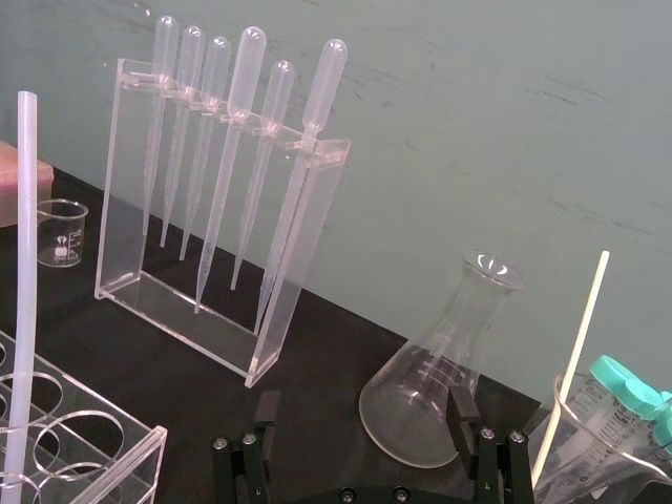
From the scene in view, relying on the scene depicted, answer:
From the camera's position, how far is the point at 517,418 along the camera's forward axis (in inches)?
15.14

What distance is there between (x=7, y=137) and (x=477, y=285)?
110.5 cm

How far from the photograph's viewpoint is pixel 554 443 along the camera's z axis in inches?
10.59

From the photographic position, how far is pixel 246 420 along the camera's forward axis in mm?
284

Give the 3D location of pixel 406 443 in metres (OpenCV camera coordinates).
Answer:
(0.047, 0.131, 0.292)

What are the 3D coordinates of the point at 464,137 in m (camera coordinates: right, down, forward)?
(0.180, -0.176, 0.596)

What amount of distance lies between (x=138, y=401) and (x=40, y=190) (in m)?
0.257

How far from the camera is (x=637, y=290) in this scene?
0.576 m

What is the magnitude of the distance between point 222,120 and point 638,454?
329 millimetres

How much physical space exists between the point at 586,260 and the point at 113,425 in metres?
0.602

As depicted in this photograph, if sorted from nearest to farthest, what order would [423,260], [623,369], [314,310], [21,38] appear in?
[623,369] < [314,310] < [423,260] < [21,38]

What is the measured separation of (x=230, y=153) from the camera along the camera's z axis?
266mm

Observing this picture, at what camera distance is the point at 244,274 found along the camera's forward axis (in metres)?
0.441

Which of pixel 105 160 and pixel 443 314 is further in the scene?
pixel 105 160

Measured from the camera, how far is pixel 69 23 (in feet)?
2.508

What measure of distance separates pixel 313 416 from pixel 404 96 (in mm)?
482

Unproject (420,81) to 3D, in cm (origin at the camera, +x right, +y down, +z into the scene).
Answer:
(11.6, -25.6, 59.4)

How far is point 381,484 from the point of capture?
0.905 ft

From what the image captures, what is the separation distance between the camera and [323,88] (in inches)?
9.41

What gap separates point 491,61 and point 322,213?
418mm

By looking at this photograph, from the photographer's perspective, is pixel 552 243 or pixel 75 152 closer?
pixel 552 243

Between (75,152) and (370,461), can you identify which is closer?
(370,461)

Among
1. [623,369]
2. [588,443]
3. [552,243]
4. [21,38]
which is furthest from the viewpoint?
[21,38]
